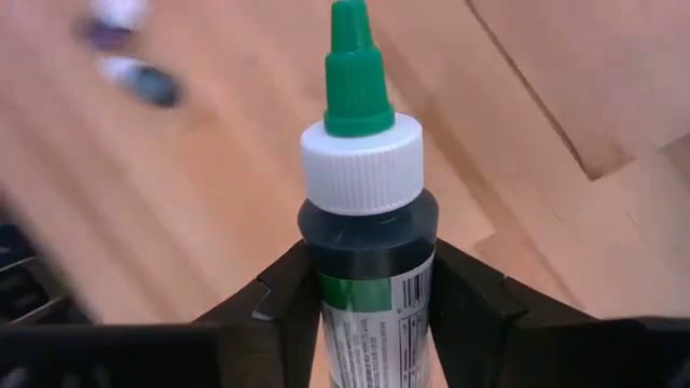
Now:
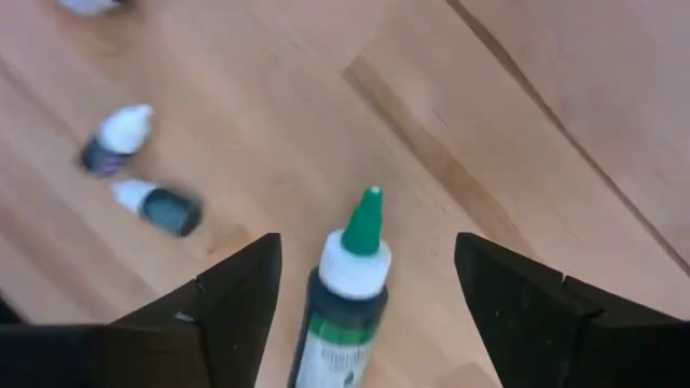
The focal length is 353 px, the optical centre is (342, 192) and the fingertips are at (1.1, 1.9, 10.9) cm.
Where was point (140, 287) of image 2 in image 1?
[120, 171]
